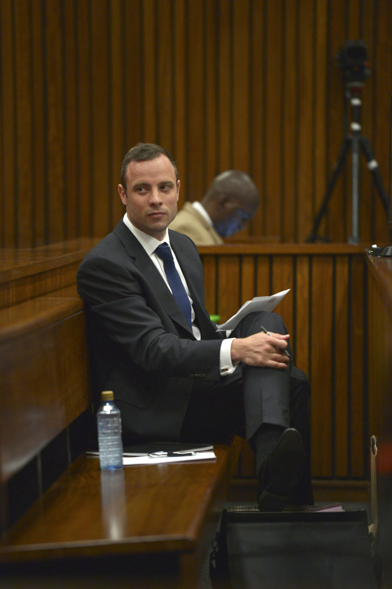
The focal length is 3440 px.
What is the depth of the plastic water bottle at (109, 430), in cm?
993.4
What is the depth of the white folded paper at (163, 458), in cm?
998.4
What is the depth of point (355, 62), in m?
12.75
